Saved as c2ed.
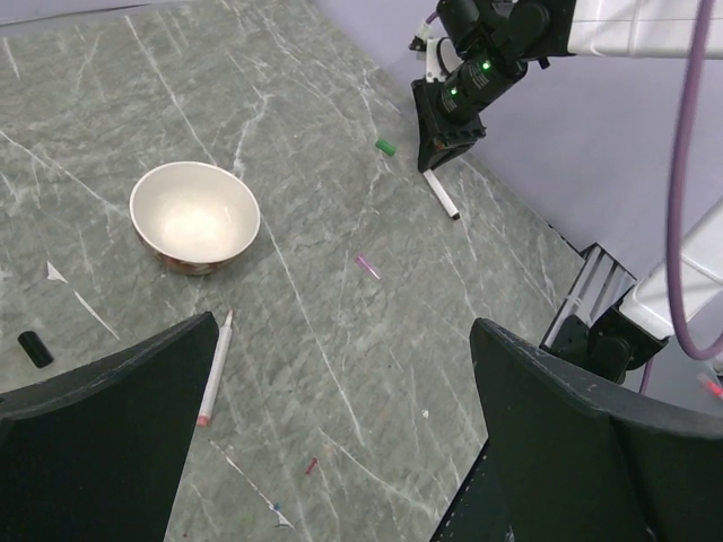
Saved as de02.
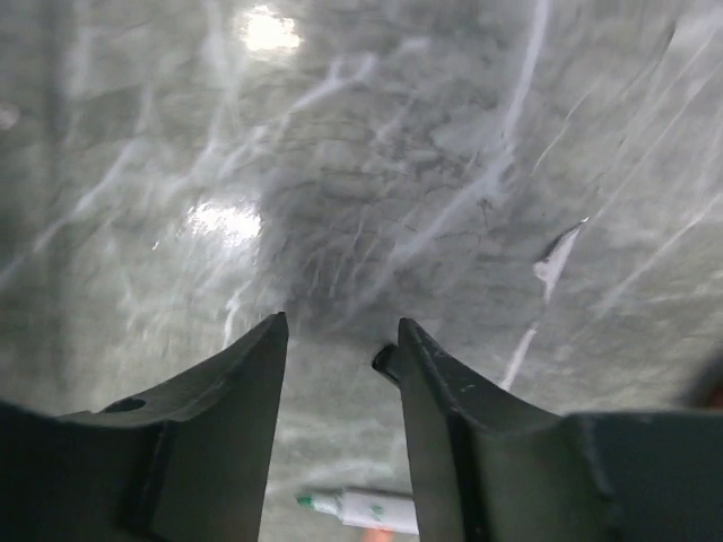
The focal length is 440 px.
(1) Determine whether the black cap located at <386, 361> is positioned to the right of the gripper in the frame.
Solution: yes
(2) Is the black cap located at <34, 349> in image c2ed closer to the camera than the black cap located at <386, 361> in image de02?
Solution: no
